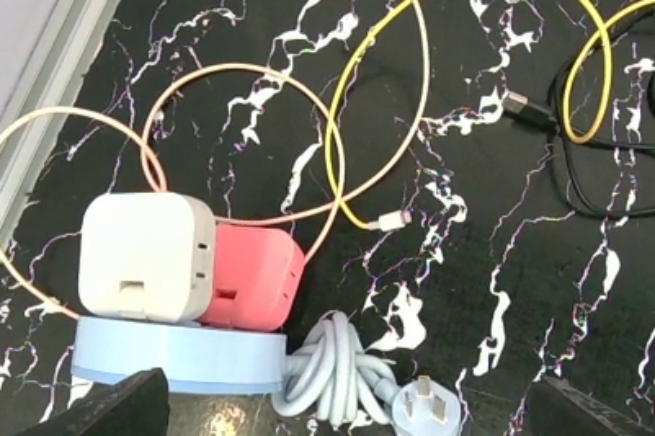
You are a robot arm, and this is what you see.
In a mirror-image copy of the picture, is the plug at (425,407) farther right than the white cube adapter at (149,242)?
No.

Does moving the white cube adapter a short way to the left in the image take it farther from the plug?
Yes.

